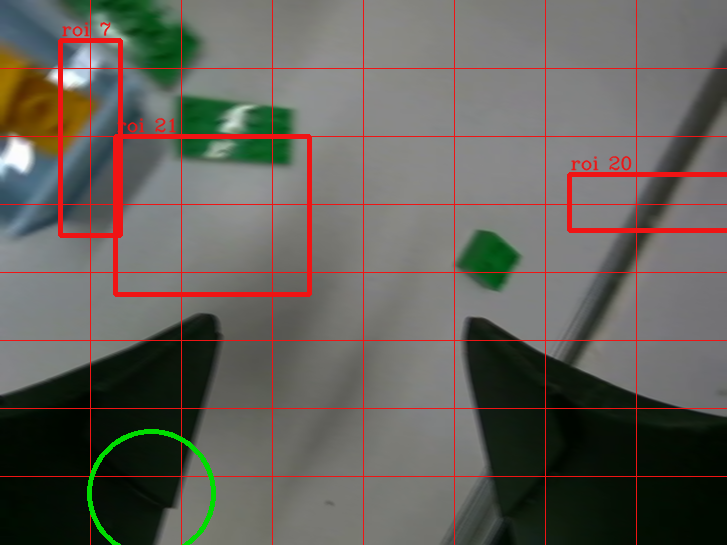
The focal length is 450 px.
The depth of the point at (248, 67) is 25 centimeters.
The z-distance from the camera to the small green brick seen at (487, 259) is 31 centimeters.
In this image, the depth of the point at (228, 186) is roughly 26 centimeters.
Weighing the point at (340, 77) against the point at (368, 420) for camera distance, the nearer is the point at (340, 77).
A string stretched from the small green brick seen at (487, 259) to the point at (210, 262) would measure 18 centimeters.
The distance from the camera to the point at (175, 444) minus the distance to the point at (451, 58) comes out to -17 centimeters.
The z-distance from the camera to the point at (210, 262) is 26 centimeters.
